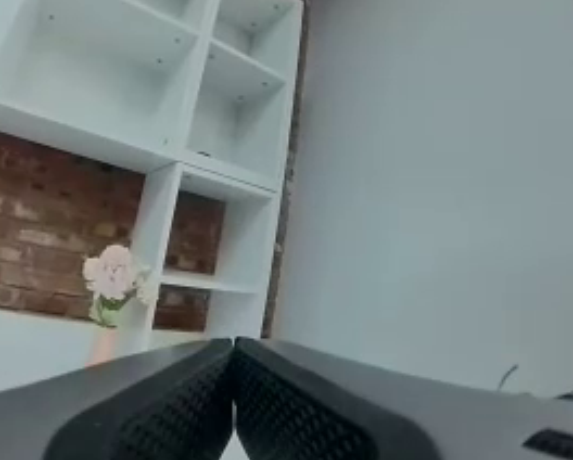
Prompt: Find the distance between the surface at column 20, row 133 and the surface at column 300, row 304. Roughly is fine. Spell it out.
Response: One hundred one centimetres.

Prompt: The surface at column 300, row 304 and the surface at column 153, row 87: which of them is farther from the lens?
Response: The surface at column 300, row 304.

Prompt: Seen from the camera, which is farther off, the surface at column 467, row 61 or the surface at column 20, row 133?
Response: The surface at column 467, row 61.

Prompt: The surface at column 11, row 241 to the surface at column 153, row 87, how far? Roughly is fine. Spell it out.
Response: Fifty-nine centimetres.

Prompt: If I'm looking through this camera, how far away is the surface at column 374, row 85? Roughly is fine. Spell it out.
Response: One hundred nine centimetres.

